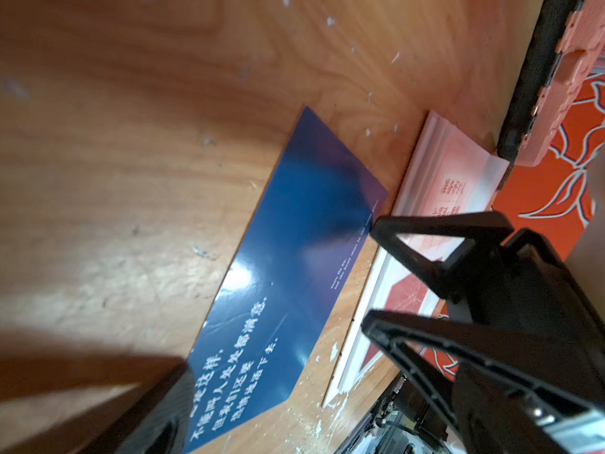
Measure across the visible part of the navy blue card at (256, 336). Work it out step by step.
Actual span ≈ 14.0 cm
Edges: (206, 442), (347, 148)
Apparent span = √((347 - 206)² + (442 - 148)²) = 326 px
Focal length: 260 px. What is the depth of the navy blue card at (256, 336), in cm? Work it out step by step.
Distance from the camera = focal length · actual span / apparent span = 260 · 14.0 / 326 = 11.2 cm
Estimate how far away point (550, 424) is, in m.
0.114
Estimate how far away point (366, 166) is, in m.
0.133
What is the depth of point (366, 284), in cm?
19.7
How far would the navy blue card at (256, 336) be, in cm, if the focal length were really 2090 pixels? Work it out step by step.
Distance from the camera = focal length · actual span / apparent span = 2090 · 14.0 / 326 = 89.8 cm
